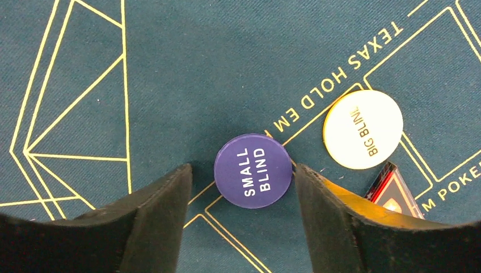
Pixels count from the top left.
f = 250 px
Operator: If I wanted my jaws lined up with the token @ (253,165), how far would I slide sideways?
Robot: Right by 7 millimeters.
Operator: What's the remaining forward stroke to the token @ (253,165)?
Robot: 8 millimeters.
